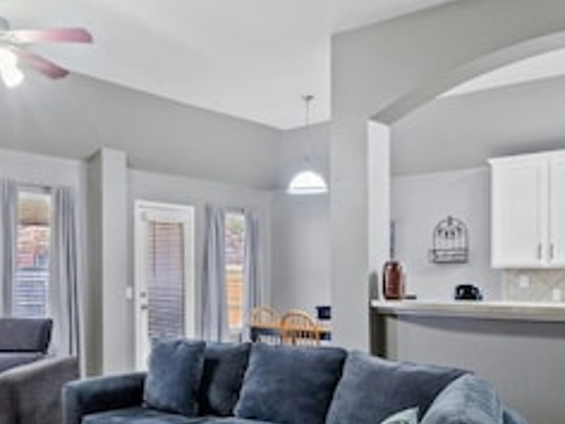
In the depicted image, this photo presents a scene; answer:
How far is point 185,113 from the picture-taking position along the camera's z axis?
23.0 feet

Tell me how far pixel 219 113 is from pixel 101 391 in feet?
13.5

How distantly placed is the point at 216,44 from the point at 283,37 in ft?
1.66

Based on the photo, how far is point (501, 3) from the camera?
14.3 ft

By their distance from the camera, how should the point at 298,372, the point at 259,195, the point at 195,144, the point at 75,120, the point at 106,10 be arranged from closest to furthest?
the point at 298,372 < the point at 106,10 < the point at 75,120 < the point at 195,144 < the point at 259,195

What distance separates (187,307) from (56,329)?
189cm

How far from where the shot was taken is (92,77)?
591 centimetres

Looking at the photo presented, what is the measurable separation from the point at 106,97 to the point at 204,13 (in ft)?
6.16

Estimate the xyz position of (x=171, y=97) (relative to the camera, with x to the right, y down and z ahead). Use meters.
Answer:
(-1.11, -1.10, 6.68)

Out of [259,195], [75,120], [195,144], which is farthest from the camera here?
[259,195]

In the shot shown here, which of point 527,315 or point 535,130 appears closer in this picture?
point 527,315

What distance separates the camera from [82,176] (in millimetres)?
6769

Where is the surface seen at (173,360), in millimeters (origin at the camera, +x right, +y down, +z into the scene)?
(-674, 910, 4038)

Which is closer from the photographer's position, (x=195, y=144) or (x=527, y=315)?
(x=527, y=315)

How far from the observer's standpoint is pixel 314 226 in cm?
867

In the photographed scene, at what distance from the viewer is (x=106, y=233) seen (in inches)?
264

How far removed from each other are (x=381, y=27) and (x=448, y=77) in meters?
0.61

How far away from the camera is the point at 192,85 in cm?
629

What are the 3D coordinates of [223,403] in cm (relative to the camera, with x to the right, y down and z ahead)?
(-35, 113, 388)

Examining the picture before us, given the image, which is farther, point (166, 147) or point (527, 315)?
point (166, 147)

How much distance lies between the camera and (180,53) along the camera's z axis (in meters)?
5.40

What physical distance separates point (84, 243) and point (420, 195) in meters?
3.53

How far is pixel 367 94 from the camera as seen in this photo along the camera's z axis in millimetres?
4851
